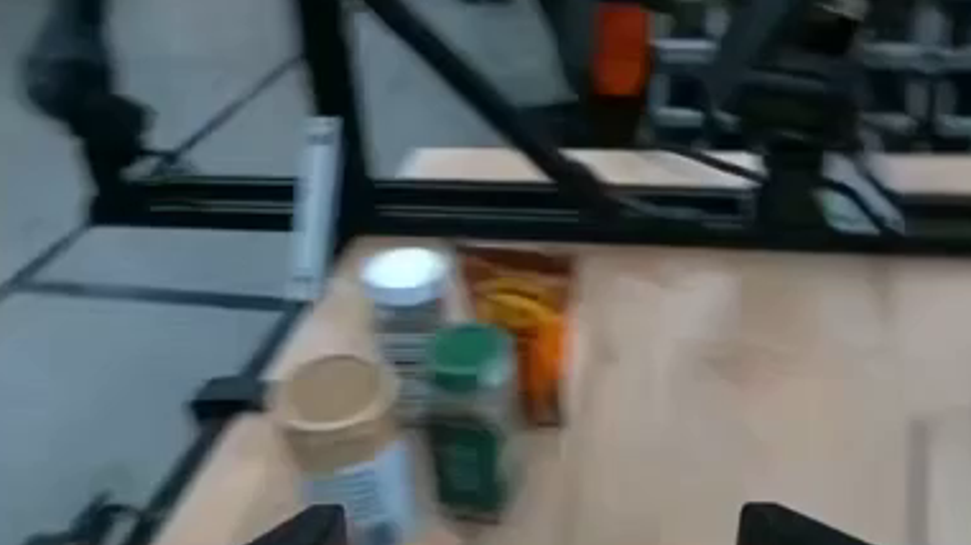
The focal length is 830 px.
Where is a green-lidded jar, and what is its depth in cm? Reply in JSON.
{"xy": [470, 352], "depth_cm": 40.4}
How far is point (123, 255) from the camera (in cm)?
252.4
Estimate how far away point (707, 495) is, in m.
0.462
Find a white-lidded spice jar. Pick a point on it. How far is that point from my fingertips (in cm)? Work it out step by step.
Where the fingertips would meet: pixel (541, 533), depth ≈ 10.9 cm
White-lidded spice jar: pixel (335, 393), depth ≈ 39.1 cm
Forward = object depth − fingertip depth = 39.1 − 10.9 = 28.2 cm
Right of the fingertips ≈ -7.0 cm
Down from the fingertips ≈ -1.8 cm
Distance = √(forward² + right² + down²) = √(28.2² + (-7.0)² + (-1.8)²) = 29.1 cm
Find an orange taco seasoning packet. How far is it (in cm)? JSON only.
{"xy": [521, 278], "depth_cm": 45.8}
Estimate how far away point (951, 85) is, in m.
1.911
